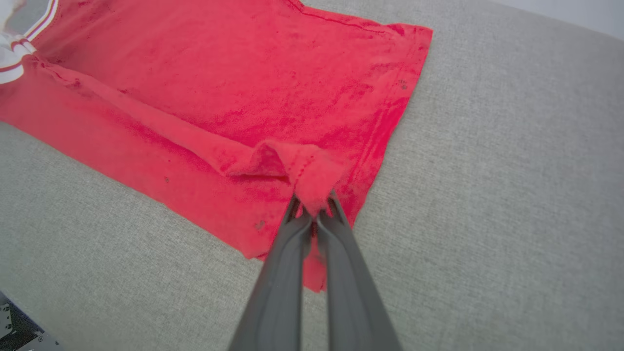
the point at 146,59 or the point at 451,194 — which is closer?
the point at 451,194

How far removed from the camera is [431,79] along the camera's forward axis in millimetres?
211

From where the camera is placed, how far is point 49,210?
18.5cm

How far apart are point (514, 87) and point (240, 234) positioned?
0.866 ft

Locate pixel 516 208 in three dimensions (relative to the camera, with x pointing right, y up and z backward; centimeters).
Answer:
(14.7, -2.5, -16.5)

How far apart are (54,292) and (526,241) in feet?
1.11

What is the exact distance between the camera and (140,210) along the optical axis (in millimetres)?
179

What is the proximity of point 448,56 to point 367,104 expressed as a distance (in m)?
0.10

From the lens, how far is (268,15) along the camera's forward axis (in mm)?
247

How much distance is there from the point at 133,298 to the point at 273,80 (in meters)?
0.20

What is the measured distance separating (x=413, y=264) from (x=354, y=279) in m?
0.11

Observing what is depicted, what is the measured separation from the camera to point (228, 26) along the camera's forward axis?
24.4 cm

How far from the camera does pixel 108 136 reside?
19.7 cm

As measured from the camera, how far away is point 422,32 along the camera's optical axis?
0.23 m

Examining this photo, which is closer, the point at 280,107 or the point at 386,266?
the point at 386,266

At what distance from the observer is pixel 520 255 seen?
154 mm

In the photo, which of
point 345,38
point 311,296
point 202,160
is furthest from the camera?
point 345,38

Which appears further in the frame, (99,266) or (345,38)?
(345,38)

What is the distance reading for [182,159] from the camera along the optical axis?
7.36 inches

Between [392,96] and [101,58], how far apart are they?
289 millimetres

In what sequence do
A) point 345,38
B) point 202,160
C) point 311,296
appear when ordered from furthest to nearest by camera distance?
point 345,38 → point 202,160 → point 311,296

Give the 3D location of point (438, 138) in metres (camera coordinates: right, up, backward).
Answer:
(0.100, 0.028, -0.187)

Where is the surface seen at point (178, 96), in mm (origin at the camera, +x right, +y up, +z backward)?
(-117, 68, -210)
